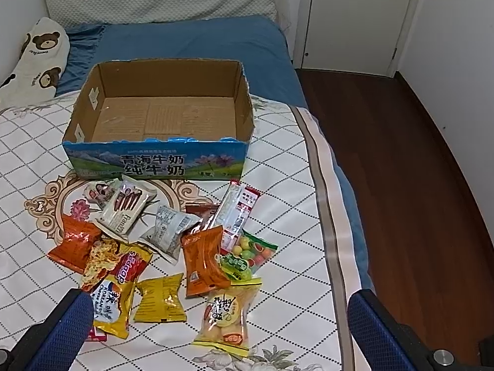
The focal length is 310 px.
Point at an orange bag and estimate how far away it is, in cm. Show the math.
Position in the image: (201, 246)
Endpoints: (200, 231), (209, 291)
Size in pixels = √((209 - 200)² + (291 - 231)²) = 61 px
Real size ≈ 10.2 cm
Distance = focal length × real size / size in pixels = 310 × 10.2 / 61 = 51.8 cm
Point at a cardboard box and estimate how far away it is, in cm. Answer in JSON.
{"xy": [143, 118], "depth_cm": 64.7}
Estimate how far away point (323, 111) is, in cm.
174.3
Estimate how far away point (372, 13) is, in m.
1.60
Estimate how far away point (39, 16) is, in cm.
142.1
